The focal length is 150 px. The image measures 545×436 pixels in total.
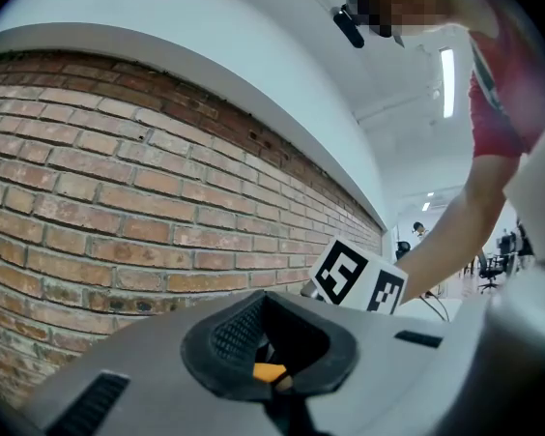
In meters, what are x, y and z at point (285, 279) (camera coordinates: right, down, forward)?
(0.054, 0.250, 0.563)

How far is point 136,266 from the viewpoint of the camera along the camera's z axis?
241mm

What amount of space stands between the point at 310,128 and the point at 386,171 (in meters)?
3.31

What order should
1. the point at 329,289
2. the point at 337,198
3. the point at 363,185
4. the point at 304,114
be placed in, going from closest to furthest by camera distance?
the point at 329,289 → the point at 304,114 → the point at 337,198 → the point at 363,185

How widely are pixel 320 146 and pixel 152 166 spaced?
2.223 feet

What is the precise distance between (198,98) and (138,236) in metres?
0.48

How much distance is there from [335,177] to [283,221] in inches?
22.60

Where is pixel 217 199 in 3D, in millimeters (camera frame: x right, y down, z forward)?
(-159, -54, 406)

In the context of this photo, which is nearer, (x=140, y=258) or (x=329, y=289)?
(x=329, y=289)

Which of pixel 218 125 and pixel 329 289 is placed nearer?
pixel 329 289

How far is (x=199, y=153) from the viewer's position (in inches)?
14.94

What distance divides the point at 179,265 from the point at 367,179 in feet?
5.73

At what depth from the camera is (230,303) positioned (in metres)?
0.08

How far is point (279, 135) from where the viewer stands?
0.64 metres

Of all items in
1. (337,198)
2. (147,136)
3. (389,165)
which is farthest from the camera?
(389,165)

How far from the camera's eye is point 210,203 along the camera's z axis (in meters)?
0.39

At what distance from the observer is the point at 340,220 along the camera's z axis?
1041 millimetres

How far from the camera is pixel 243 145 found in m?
0.50

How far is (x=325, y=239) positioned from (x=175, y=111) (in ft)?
2.96

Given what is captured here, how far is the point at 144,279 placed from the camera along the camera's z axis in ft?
0.81

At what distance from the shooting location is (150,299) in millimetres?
248

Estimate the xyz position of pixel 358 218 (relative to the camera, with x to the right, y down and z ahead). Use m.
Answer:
(0.882, 0.009, 1.400)

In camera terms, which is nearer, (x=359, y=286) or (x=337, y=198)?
(x=359, y=286)
